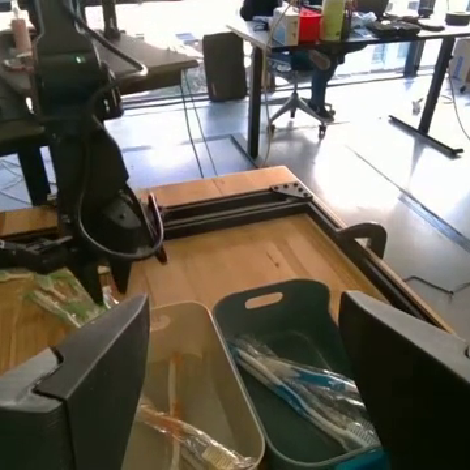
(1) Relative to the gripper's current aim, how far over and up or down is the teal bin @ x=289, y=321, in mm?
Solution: 83 millimeters right, 226 millimeters down.
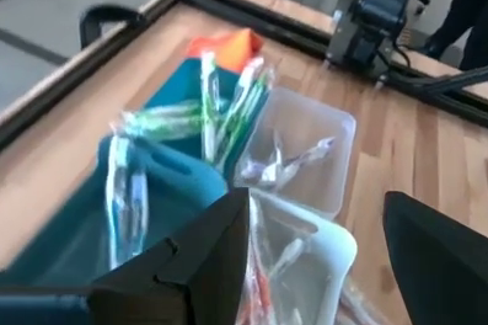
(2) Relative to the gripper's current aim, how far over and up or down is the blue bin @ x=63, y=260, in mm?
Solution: 222 millimeters left, 179 millimeters down.
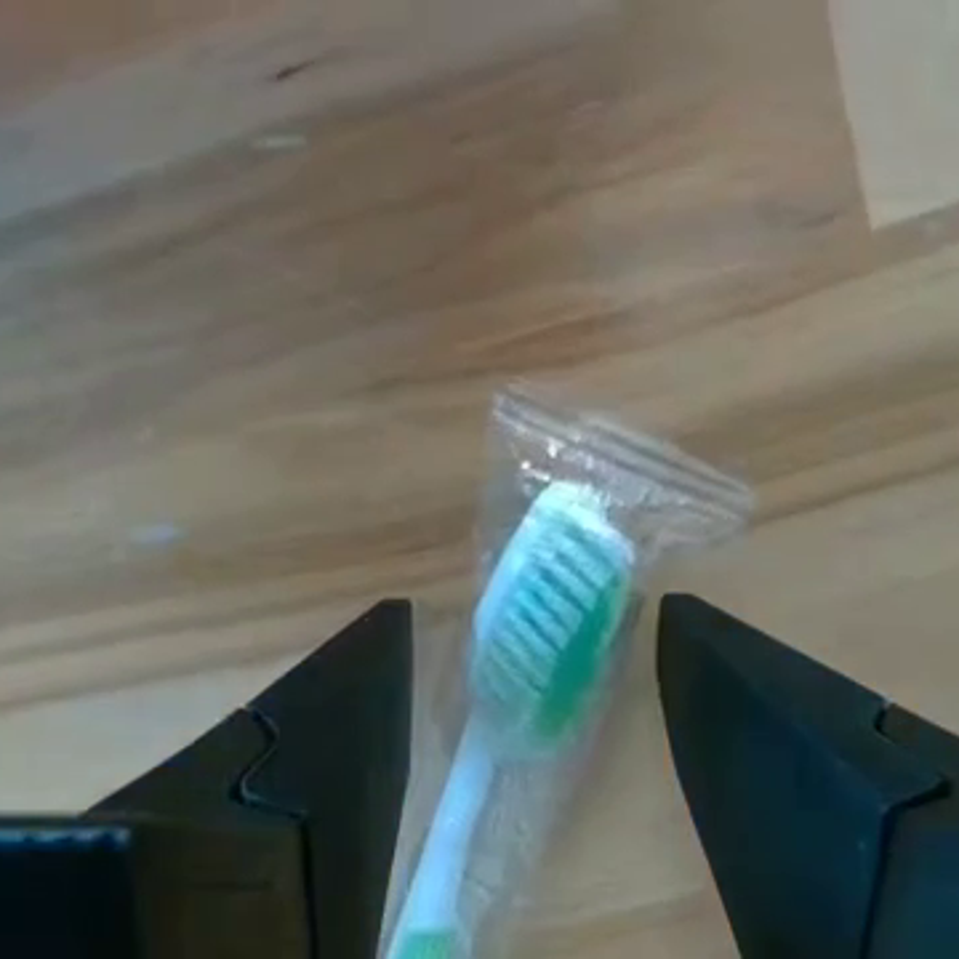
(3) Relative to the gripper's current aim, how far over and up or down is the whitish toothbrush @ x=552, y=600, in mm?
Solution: 0 millimeters right, 4 millimeters up.
